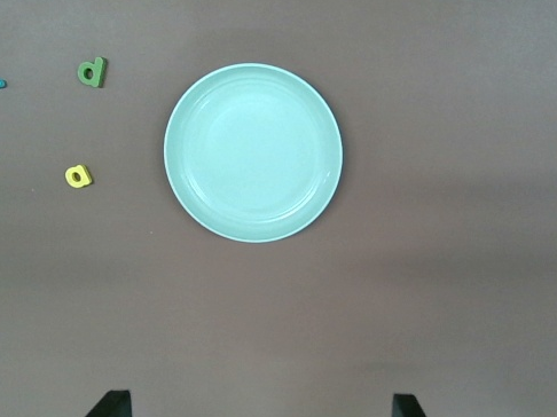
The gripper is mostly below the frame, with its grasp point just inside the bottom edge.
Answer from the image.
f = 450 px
[request] Determine the vertical component, in the gripper camera image, of the green plate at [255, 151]'s offset from the gripper's pointing line. Measure in meters. Return JSON. Positive means up.
[reply] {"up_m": 0.123}
[request] Going 0.7 m along the direction the fingers point: short of the green plate still? Return JSON.
[reply] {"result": false}
[request] How far left or right should I steer the arm to line up with the green plate? Measure in meters. Return JSON. Use signs: + is right.
[reply] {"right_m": -0.032}
